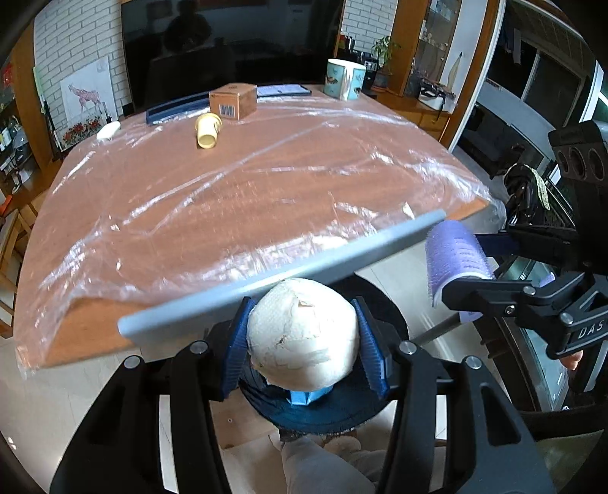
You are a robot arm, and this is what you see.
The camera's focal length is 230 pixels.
So how far away from us is the spot at column 481, row 152 in this picture? Answer in centimeters. Tell me briefly.

209.0 cm or so.

Estimate the camera's range to the spot at column 136, row 185. Answer in centimeters. Tell me briefly.

Approximately 21.1 cm.

is the spot at column 464, row 312 closer than 19 cm to the camera
Answer yes or no.

Yes.

Camera distance of the spot at column 492, row 207? Answer in centimeters. Answer in a sentence.

It's 28.2 cm away.

Can you tell if the spot at column 146, row 209 is more than 9 cm away from the camera? Answer yes or no.

Yes.

As seen in the photo, which lies farther from the camera: the spot at column 277, row 90 or the spot at column 313, row 263? Answer in a sentence.

The spot at column 277, row 90 sits farther back.

From the spot at column 492, row 207, how far is the spot at column 464, row 312? Answer in centimeters. Answer in a sentence.

I'd say 28.6 cm.

